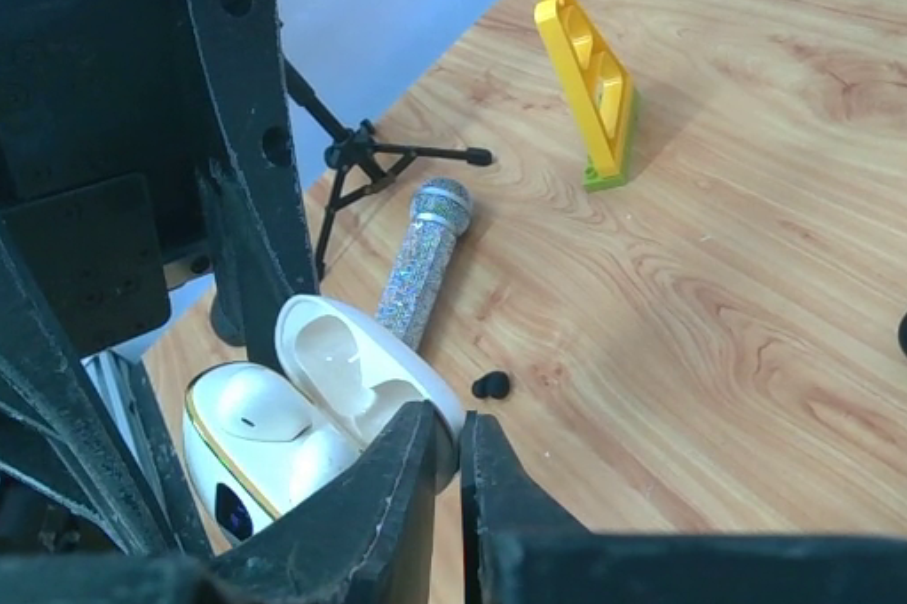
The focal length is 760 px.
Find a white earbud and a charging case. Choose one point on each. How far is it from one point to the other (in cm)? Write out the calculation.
White earbud: at (265, 411), depth ≈ 14.9 cm
Charging case: at (359, 375), depth ≈ 15.6 cm
Gap in the image plane ≈ 1.9 cm
Depth gap = 15.6 - 14.9 = 0.7 cm
Distance = sqrt(gap in the image plane^2 + depth gap^2) = sqrt(1.9^2 + 0.7^2) = 2.0 cm
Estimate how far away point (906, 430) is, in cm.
37.3
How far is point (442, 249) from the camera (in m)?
0.591
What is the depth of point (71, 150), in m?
0.166
